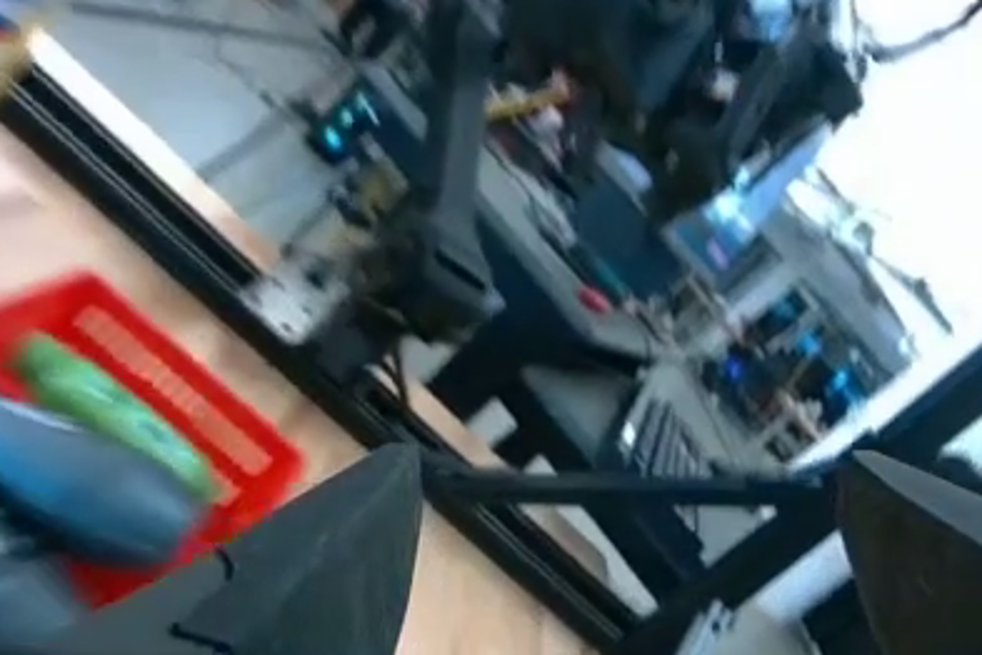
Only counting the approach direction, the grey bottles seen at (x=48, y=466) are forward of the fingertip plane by 7 in.
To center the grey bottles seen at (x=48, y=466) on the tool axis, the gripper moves 8 in to the left and 4 in down.
